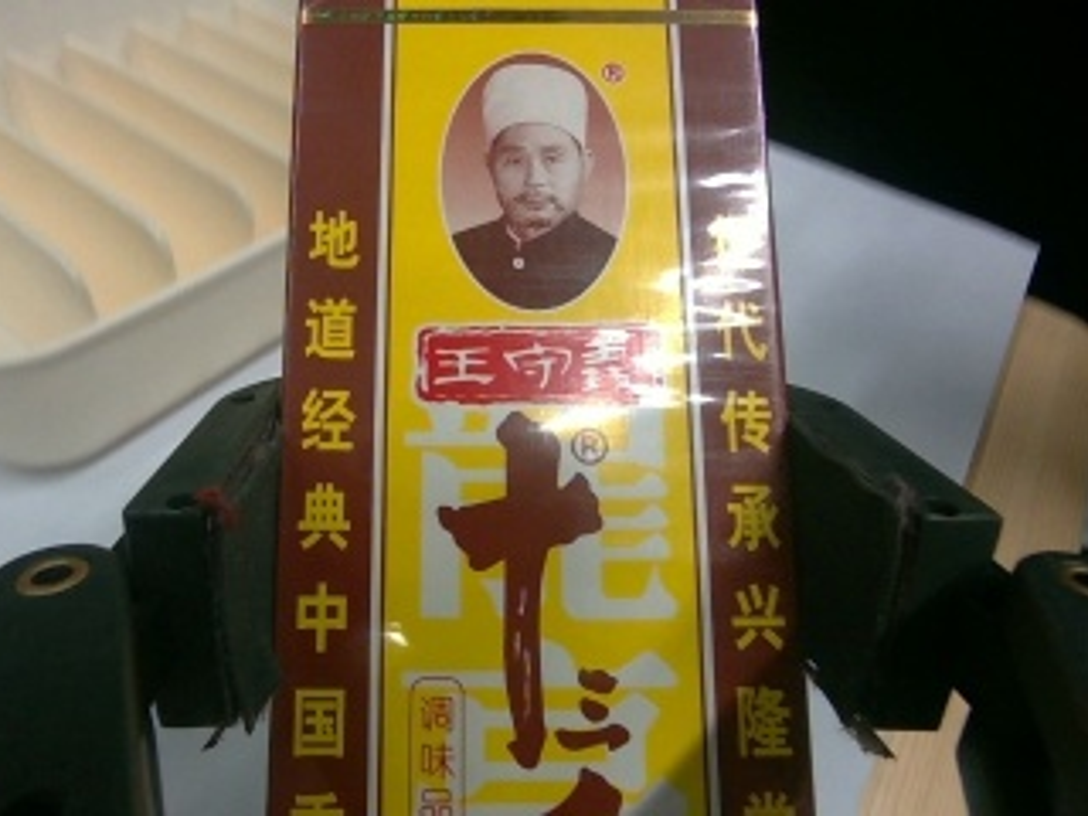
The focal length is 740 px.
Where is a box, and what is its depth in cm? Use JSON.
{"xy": [538, 603], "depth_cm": 7.4}
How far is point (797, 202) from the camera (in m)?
0.384
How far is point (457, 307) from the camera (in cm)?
7.9
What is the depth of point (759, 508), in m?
0.076
